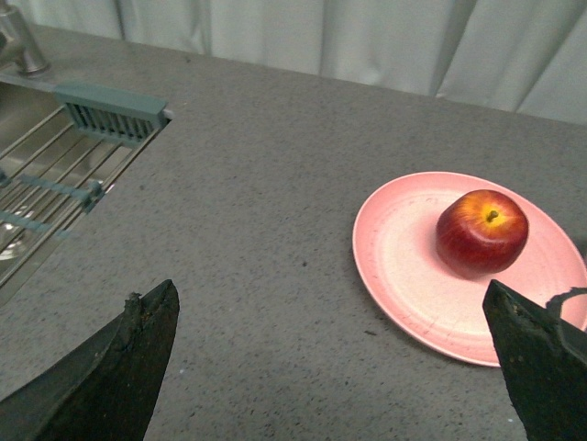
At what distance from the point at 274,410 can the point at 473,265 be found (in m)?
0.215

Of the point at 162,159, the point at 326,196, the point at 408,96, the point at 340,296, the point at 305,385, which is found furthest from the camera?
the point at 408,96

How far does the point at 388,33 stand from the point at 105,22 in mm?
548

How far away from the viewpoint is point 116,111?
58.3 centimetres

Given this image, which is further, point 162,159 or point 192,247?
point 162,159

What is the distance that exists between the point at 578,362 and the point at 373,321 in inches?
11.05

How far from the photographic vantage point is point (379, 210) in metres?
0.409

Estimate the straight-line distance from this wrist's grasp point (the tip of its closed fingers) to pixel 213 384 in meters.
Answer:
0.243

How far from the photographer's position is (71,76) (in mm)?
637

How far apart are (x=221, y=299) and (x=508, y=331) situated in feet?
0.972

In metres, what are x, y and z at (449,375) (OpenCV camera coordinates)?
(0.134, 0.128, 0.311)

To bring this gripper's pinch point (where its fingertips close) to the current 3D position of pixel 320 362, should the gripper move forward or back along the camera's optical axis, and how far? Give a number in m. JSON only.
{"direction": "forward", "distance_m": 0.214}

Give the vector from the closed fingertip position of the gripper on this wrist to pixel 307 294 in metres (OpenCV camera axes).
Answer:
(0.004, 0.049, 0.258)

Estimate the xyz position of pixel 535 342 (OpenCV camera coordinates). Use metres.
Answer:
(0.054, 0.026, 0.080)

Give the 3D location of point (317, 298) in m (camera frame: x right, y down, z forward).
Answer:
(0.024, 0.070, 0.358)

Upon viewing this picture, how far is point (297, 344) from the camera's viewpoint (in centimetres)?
32.7

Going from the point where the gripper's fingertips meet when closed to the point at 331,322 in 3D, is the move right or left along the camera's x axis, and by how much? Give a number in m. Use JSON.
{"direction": "right", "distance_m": 0.026}

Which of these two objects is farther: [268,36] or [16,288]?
[268,36]

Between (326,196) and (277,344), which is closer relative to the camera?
(277,344)

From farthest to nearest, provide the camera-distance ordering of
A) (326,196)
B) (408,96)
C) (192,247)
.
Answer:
(408,96) → (326,196) → (192,247)

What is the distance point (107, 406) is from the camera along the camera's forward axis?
0.225ft

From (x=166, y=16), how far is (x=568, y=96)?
68.1 cm

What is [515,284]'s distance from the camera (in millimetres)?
362

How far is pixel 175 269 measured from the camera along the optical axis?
377 millimetres

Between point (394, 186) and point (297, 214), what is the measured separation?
0.116 metres

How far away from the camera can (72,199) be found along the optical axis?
1.568 ft

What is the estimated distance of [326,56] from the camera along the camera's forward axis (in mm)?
627
